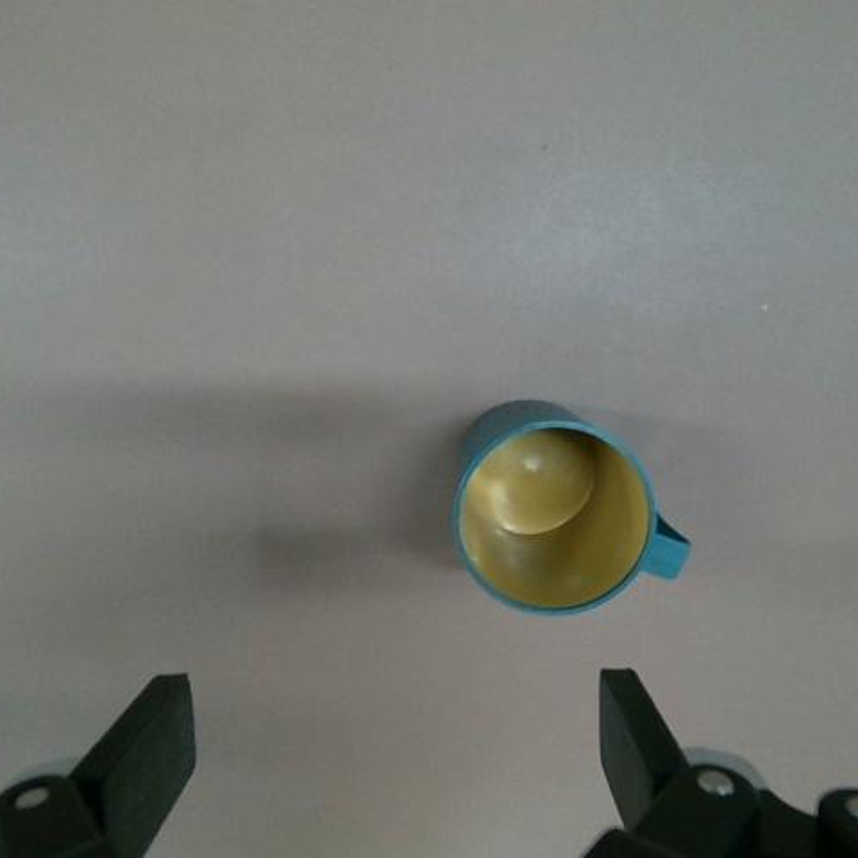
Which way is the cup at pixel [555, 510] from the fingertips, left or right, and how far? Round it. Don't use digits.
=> seven centimetres right
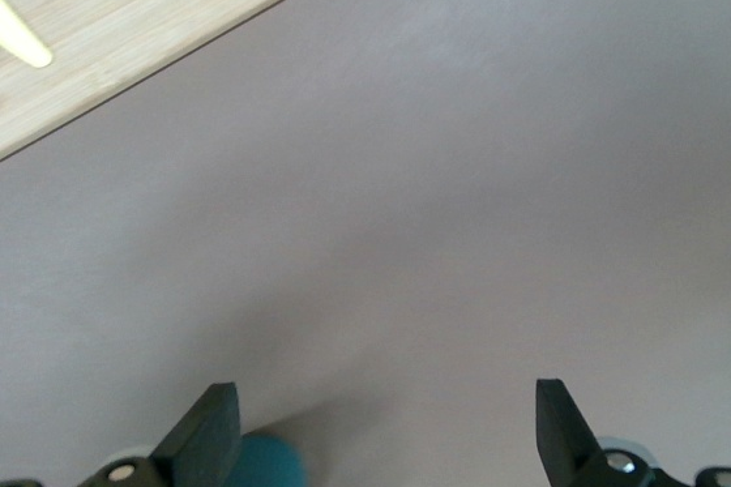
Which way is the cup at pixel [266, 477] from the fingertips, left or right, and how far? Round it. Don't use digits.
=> nine centimetres left
